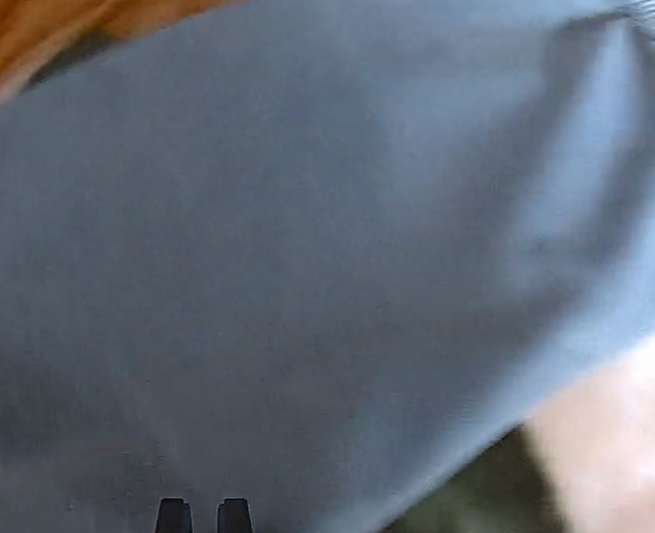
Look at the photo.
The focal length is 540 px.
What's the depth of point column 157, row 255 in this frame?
6.3 inches
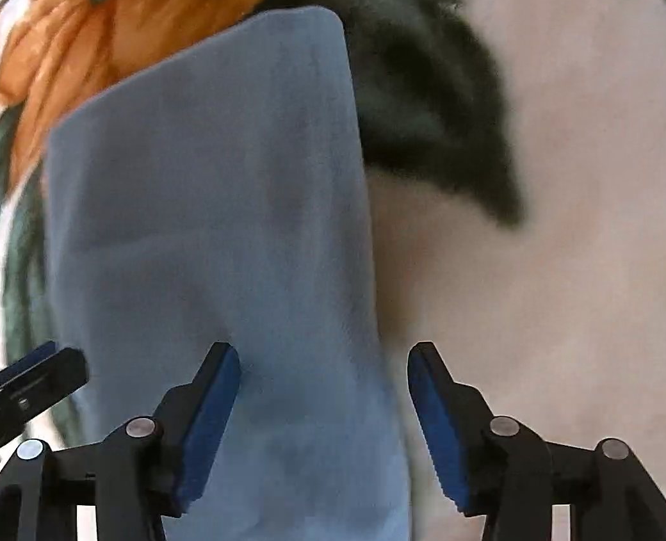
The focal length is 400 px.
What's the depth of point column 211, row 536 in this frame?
5.5 inches
